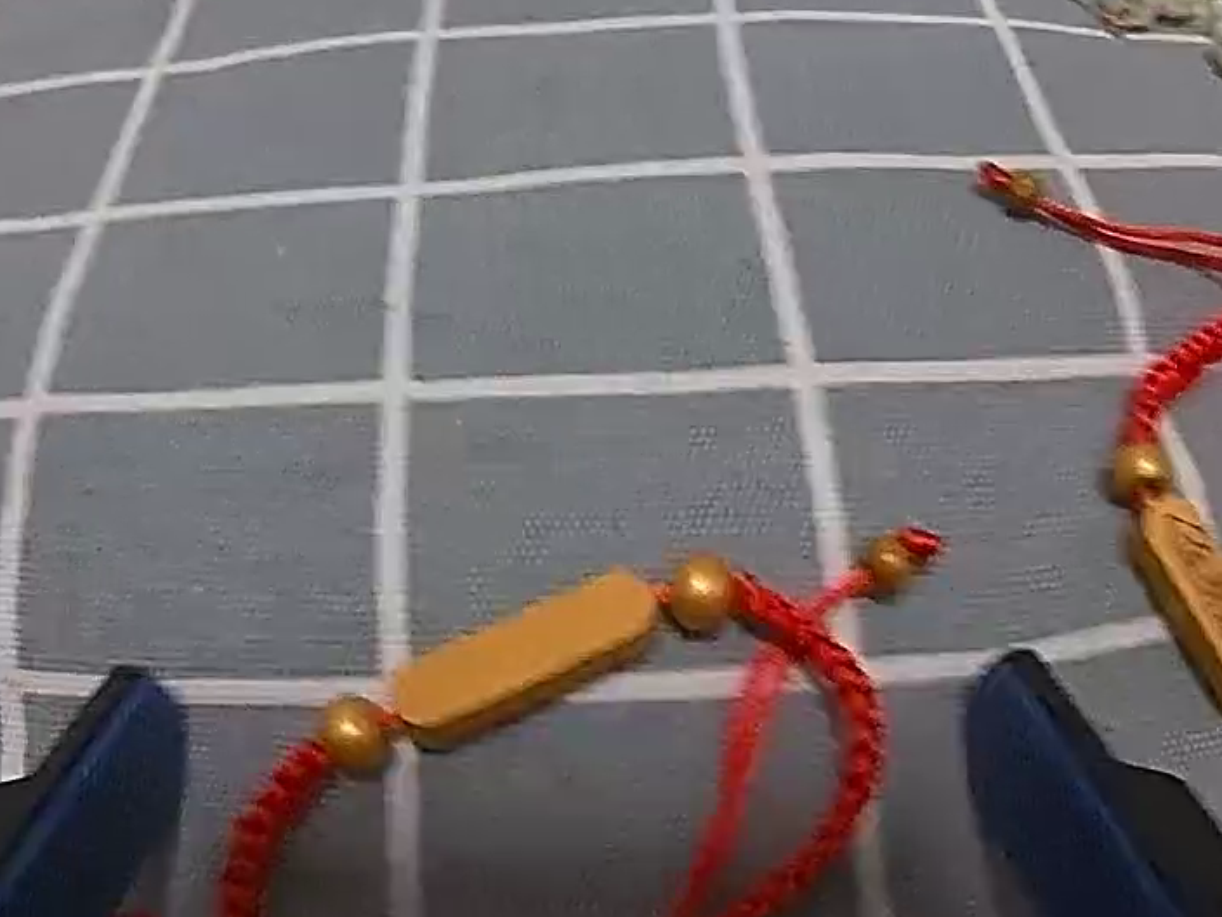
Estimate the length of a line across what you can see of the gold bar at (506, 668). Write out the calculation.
Real span ≈ 2.9 cm
Endpoints: (398, 717), (657, 602)
Apparent span = sqrt((657 - 398)^2 + (717 - 602)^2) = 283 px
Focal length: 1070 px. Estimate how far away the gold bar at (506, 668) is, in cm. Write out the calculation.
Depth = focal length * real span / apparent span = 1070 * 2.9 / 283 = 11.0 cm
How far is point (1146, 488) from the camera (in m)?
0.115
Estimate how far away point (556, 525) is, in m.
0.121
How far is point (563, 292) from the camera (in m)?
0.139
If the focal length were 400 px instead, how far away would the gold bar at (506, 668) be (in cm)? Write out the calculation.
Depth = focal length * real span / apparent span = 400 * 2.9 / 283 = 4.1 cm
